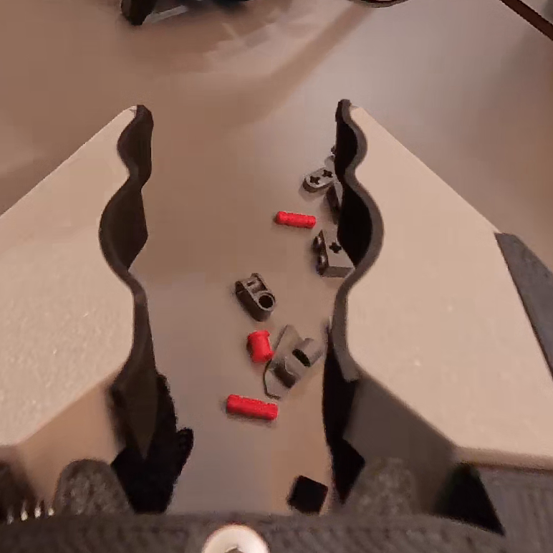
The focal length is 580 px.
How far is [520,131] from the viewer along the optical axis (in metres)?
0.305

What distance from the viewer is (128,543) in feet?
0.182

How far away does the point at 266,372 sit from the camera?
0.630 ft

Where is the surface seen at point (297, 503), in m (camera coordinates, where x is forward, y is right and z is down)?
(0.175, 0.005, 0.059)

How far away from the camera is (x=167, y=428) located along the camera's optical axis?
0.175m

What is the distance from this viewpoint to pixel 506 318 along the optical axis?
8.2cm

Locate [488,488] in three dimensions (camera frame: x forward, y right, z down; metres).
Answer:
(0.066, 0.021, 0.020)

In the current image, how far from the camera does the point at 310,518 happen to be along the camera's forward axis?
0.192ft

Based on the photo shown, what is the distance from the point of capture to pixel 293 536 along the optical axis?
2.24 inches

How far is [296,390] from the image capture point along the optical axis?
7.67 inches

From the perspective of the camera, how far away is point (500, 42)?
349 millimetres
